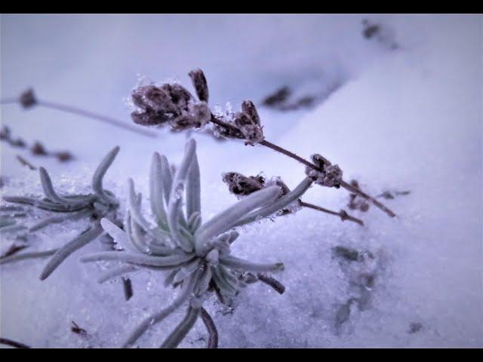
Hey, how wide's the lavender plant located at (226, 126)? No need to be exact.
Around 1 centimetre across.
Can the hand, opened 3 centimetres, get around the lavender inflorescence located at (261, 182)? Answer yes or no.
Yes.
